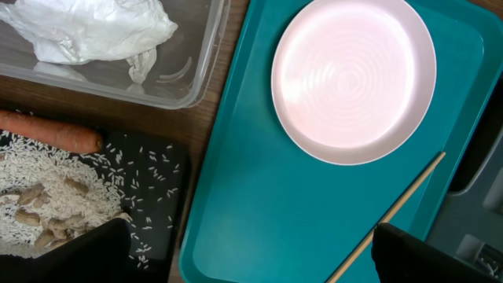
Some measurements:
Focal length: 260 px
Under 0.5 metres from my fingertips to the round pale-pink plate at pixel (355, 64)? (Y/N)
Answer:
Y.
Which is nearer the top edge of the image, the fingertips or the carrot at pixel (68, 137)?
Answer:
The carrot at pixel (68, 137).
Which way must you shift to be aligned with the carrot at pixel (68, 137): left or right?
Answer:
left
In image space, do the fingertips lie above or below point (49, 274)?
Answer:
Above.
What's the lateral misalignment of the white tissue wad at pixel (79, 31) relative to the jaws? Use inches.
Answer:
left 5.8
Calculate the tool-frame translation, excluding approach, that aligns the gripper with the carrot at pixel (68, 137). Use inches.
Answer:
left 6.9, down 1.2
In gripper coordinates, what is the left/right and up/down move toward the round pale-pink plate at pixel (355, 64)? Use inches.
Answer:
right 4.6, up 1.0
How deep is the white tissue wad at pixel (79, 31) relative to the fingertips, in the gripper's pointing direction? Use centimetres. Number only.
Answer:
16.6
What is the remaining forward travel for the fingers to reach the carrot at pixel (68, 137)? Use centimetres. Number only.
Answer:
15.0
